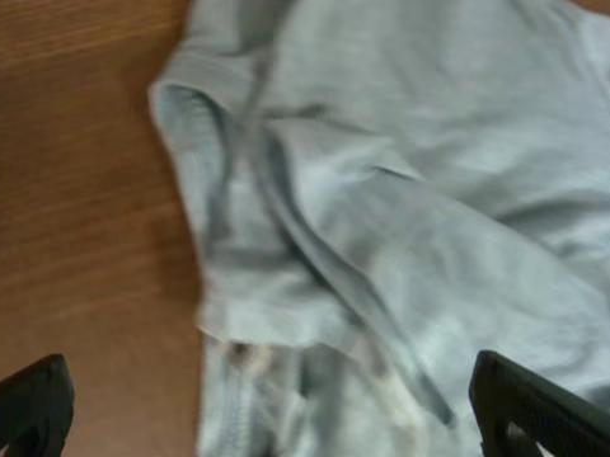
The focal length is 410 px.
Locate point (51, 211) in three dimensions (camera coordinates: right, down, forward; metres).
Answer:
(-0.102, -0.007, 0.157)

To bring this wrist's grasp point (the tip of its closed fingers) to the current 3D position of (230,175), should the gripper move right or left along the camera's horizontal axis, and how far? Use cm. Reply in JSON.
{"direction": "left", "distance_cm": 2.1}

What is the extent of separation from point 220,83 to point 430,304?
115 millimetres

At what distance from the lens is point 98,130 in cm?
16.1

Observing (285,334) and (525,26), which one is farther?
(525,26)

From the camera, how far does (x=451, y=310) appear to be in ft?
0.527

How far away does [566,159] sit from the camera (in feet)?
0.620

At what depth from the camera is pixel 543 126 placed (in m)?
0.187

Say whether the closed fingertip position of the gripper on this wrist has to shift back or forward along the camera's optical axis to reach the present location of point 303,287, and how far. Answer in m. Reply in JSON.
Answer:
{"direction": "forward", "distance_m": 0.061}

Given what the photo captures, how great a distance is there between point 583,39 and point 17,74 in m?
0.240

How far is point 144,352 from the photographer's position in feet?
0.546

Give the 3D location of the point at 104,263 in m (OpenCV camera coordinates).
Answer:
(-0.082, 0.014, 0.162)

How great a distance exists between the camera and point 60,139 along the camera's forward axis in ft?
0.517

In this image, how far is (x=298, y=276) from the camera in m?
0.157

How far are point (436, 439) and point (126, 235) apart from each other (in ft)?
0.512

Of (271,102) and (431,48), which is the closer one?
(271,102)

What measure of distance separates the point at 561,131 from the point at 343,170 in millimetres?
105

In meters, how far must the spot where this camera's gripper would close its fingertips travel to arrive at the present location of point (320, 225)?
0.072

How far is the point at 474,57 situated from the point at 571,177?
6.8cm

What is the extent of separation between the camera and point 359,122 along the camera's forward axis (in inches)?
6.76

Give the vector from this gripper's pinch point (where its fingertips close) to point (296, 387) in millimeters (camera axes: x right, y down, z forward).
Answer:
(5, 31, 74)

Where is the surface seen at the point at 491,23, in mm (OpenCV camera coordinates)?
(79, -87, 180)

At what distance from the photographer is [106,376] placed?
0.163 m
